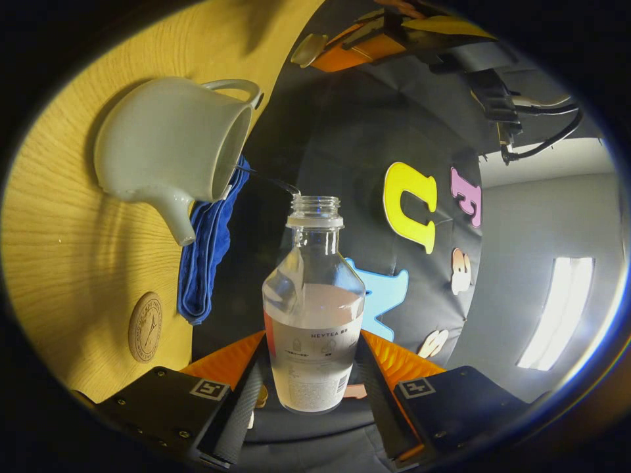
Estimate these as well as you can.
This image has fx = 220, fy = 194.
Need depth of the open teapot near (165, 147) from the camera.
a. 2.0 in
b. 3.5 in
a.
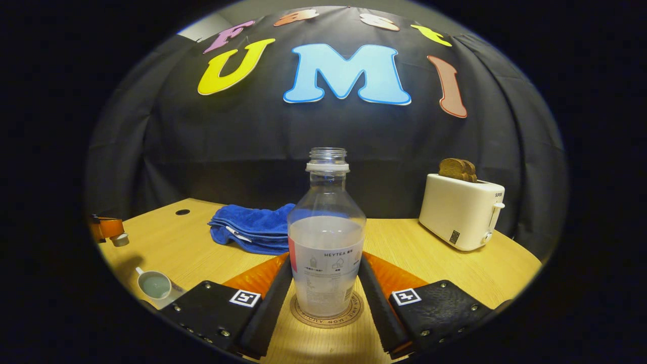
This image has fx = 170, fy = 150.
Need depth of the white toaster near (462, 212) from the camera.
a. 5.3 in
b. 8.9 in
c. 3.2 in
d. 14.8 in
b.
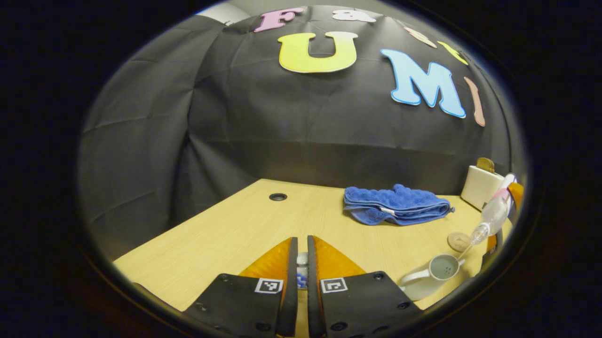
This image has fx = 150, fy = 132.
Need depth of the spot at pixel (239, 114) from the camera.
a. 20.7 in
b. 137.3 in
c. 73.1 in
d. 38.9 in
a.
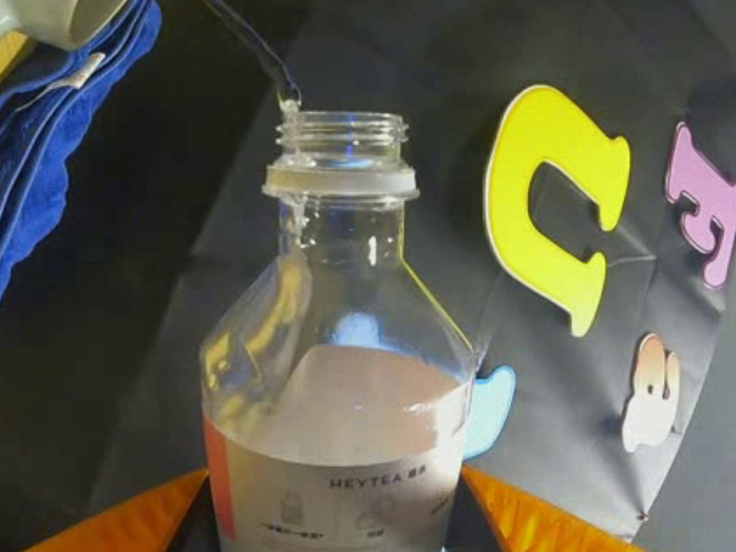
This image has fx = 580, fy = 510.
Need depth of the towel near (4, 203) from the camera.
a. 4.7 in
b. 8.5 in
b.
